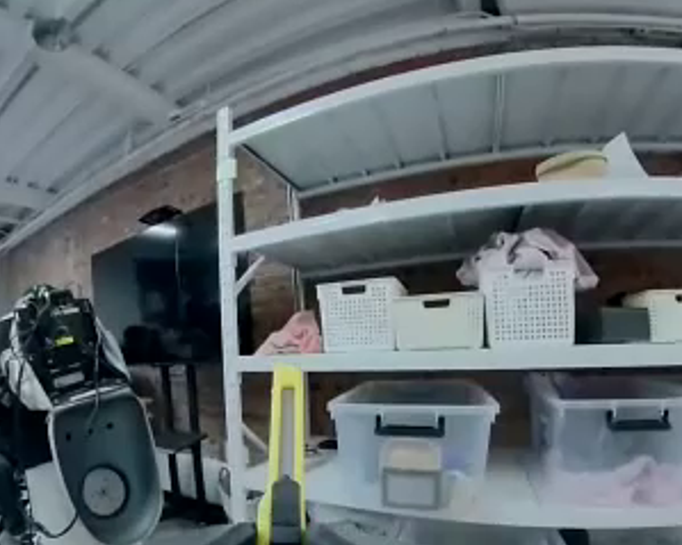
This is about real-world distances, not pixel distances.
The segment joining pixel (441, 527) and pixel (480, 124) has a length of 145 cm.
The difference in camera distance, pixel (477, 142) minus pixel (544, 388), is 38 cm.
The actual distance between pixel (482, 418) and pixel (67, 133) is close to 347 cm.
